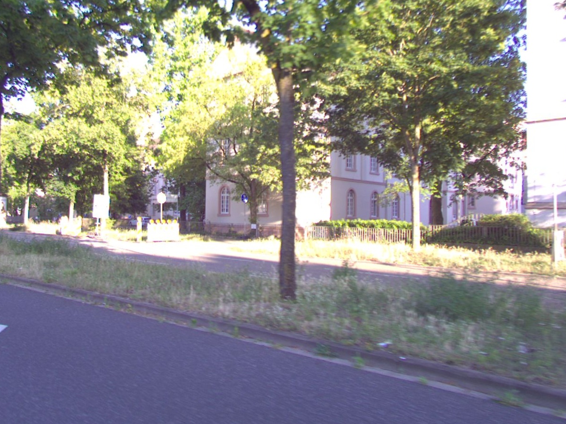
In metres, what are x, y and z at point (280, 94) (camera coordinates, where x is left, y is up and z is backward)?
(0.03, 1.54, -6.38)

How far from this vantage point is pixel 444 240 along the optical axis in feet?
73.5

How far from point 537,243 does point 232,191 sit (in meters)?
18.2

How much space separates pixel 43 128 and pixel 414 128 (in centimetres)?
2753

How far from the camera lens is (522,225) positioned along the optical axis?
20.7 metres

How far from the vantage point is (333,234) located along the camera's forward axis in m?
26.7

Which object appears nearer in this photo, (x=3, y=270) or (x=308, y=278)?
(x=3, y=270)

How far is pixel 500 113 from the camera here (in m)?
18.1

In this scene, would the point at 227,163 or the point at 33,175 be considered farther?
the point at 33,175

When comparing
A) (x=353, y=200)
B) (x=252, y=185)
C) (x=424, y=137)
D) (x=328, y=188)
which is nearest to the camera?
(x=424, y=137)

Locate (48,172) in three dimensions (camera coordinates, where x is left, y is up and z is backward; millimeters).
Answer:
(21286, 3516, -40876)

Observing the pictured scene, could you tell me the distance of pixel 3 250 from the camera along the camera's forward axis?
40.5 ft

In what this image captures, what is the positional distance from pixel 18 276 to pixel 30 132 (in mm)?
31182

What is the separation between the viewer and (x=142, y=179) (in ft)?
166

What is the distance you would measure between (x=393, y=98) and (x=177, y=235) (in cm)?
1605

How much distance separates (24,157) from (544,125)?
115 ft

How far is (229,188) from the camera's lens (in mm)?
36576

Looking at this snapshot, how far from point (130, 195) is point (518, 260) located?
39567mm

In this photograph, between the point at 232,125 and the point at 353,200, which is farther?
the point at 353,200

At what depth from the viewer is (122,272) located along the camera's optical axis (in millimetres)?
8926

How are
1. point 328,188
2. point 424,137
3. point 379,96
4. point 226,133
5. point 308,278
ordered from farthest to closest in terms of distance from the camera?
point 328,188 > point 226,133 > point 424,137 > point 379,96 > point 308,278

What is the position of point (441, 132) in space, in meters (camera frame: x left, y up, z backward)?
(-6.63, 3.30, -20.70)

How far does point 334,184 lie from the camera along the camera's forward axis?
37007 mm
